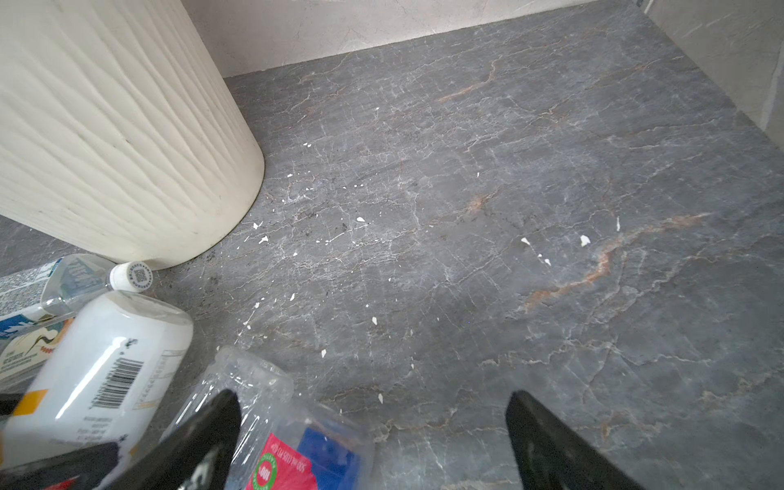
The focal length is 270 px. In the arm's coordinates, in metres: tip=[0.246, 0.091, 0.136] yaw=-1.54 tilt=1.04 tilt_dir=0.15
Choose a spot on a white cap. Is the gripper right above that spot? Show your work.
White cap: pixel (132, 274)
Spot straight below the gripper: (405, 415)
Error right in the image ≈ -0.253 m
Error up in the image ≈ 0.113 m
Image right, in the arm's axes = (cos(yaw), sin(yaw)) = (cos(-1.54), sin(-1.54)) = (0.031, -1.000)
Image up, in the arm's axes = (-sin(yaw), cos(yaw)) = (1.000, 0.031)
Move = error right * image right + error up * image up = -0.253 * (0.031, -1.000) + 0.113 * (1.000, 0.031) = (0.105, 0.257) m
Target = tip + move = (0.246, 0.091) + (0.105, 0.257) = (0.351, 0.348) m
Length of the move = sqrt(0.105^2 + 0.257^2) = 0.278 m
Lined up (within 0.02 m)? 0.278 >= 0.02, so no
